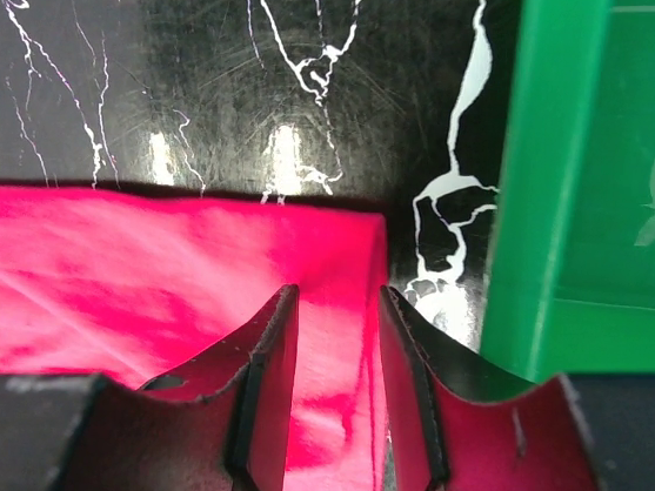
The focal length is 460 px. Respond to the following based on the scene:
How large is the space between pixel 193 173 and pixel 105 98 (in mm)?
40

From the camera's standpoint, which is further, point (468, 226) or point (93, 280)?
point (93, 280)

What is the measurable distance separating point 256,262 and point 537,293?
0.104m

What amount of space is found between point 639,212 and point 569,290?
3.1 cm

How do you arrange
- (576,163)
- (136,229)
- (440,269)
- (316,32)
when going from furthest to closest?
1. (136,229)
2. (440,269)
3. (316,32)
4. (576,163)

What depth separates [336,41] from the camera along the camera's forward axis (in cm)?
13.2

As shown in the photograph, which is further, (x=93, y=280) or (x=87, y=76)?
(x=93, y=280)

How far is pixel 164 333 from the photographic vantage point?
0.615 feet

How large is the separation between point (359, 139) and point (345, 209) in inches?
0.95

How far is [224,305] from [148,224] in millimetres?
41

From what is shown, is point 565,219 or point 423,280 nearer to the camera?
point 565,219

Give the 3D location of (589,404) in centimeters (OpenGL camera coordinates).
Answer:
(1.9, -1.1, -3.2)

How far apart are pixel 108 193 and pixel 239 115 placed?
0.064 meters

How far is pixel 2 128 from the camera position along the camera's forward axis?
179mm

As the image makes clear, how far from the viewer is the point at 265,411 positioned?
0.085 meters

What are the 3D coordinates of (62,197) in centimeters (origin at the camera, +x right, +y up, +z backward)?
(-10.2, 1.8, -17.8)

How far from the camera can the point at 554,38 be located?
6.6 cm

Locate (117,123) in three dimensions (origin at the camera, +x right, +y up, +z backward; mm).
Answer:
(-75, 43, -164)

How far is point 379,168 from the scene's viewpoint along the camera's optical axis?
0.145m

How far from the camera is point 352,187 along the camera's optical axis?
0.150 metres

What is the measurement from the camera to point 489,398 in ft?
0.130

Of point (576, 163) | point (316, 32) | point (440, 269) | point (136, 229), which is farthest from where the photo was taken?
point (136, 229)

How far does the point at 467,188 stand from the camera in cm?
13.9
